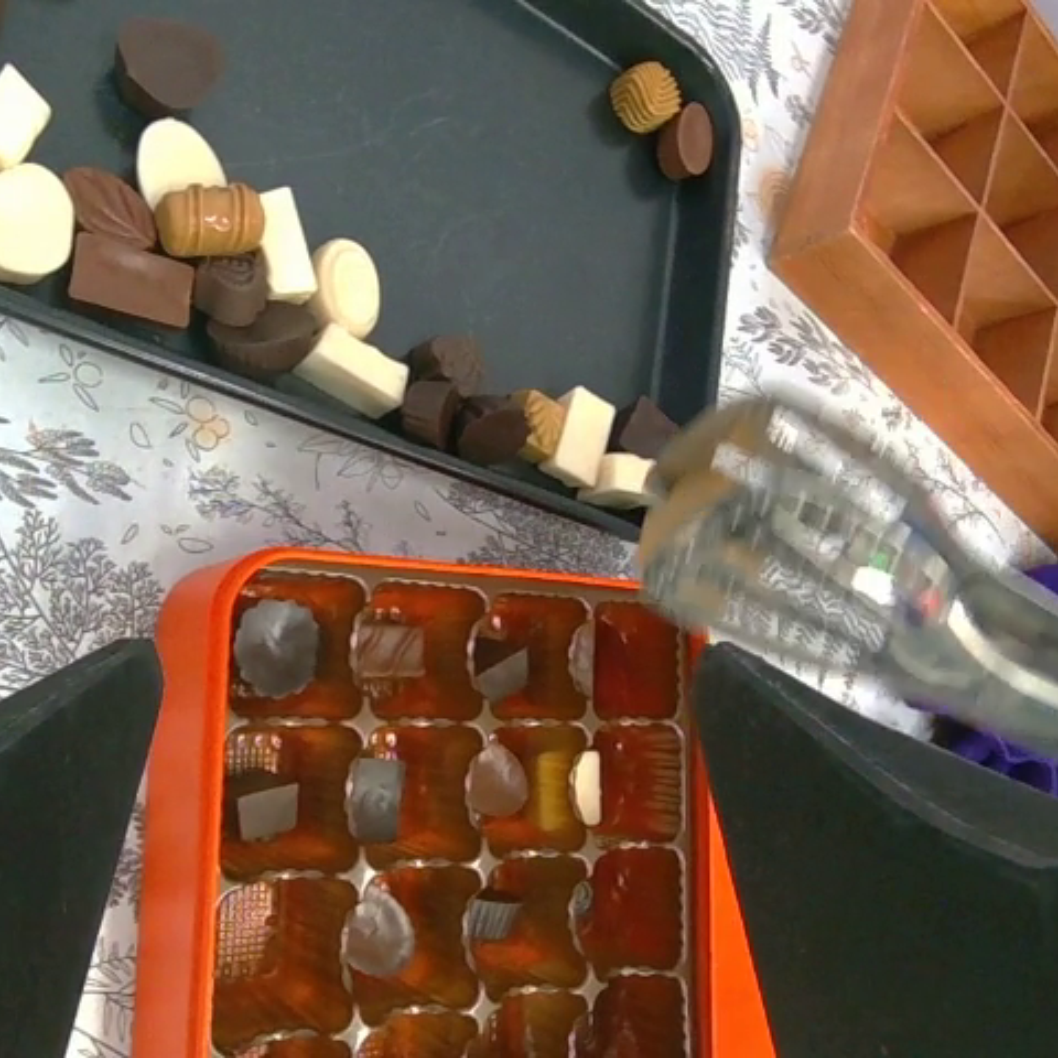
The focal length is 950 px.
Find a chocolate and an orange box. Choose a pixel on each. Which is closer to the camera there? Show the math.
Chocolate: pixel (166, 49), depth ≈ 30.5 cm
Orange box: pixel (173, 1019), depth ≈ 24.6 cm
Comparison: 24.6 < 30.5
Closer to the camera: orange box
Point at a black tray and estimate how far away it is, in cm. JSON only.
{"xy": [413, 109], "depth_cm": 37.2}
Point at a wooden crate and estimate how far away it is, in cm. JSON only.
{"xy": [933, 208], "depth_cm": 51.0}
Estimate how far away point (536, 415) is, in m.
0.366
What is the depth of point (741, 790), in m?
0.127
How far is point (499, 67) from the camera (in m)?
0.399
